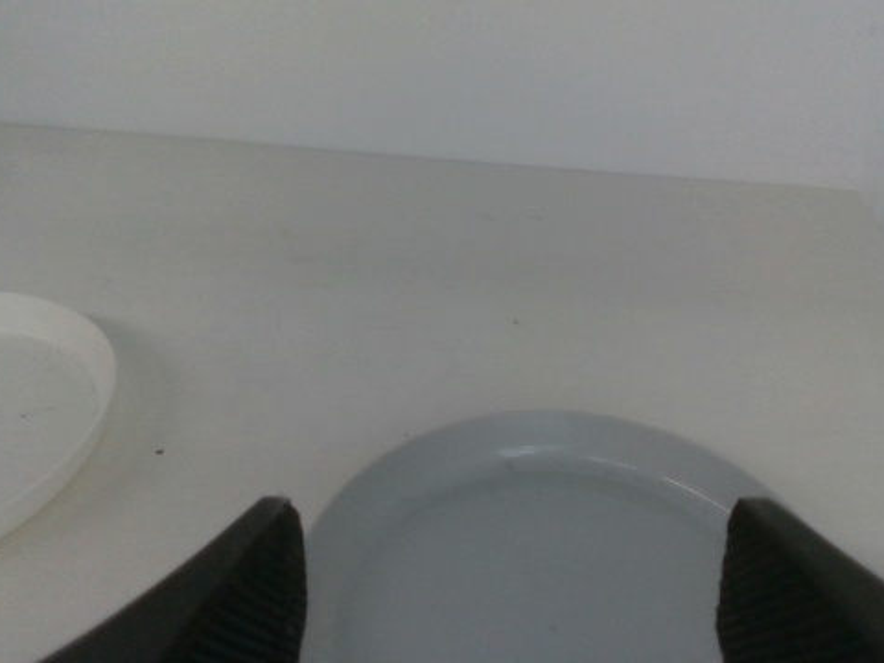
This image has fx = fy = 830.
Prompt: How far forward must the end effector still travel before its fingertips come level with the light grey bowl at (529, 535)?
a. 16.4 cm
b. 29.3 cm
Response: a

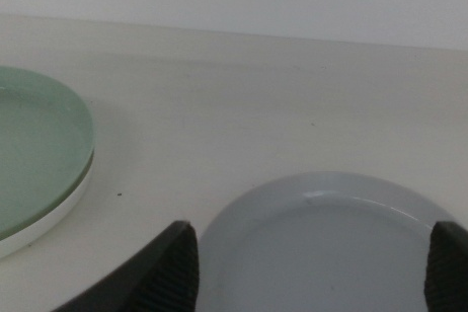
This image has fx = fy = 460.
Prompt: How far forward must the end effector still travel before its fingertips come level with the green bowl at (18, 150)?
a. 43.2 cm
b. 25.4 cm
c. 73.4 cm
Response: b

